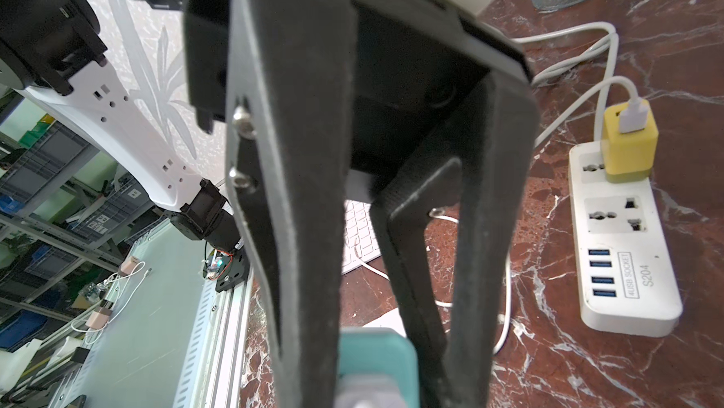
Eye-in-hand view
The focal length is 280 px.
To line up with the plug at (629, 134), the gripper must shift right.
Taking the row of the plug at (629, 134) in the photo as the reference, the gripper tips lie below it.
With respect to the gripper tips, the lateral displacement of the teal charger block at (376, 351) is 0.3 cm right.
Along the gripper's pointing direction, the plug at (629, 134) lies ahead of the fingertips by 14.7 cm.
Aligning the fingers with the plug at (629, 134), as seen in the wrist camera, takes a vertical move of 5.5 cm up.
